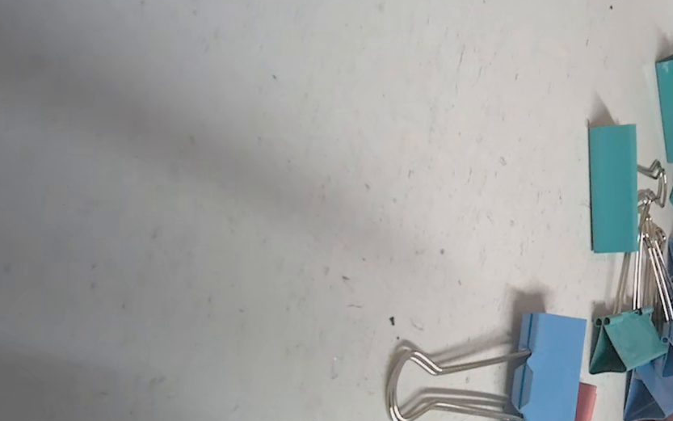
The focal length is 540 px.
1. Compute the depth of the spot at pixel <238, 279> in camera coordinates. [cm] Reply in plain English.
The spot at pixel <238, 279> has a depth from the camera of 13.1 cm.
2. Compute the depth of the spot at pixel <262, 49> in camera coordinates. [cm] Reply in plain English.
From the viewpoint of this photo, the spot at pixel <262, 49> is 13.5 cm away.
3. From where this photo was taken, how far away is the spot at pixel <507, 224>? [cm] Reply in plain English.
The spot at pixel <507, 224> is at a depth of 18.9 cm.
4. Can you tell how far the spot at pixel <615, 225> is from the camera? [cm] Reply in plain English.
The spot at pixel <615, 225> is at a depth of 22.0 cm.
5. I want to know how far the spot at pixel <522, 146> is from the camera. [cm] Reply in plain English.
Measured from the camera, the spot at pixel <522, 146> is 19.3 cm away.
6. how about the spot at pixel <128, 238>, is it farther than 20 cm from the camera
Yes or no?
No.
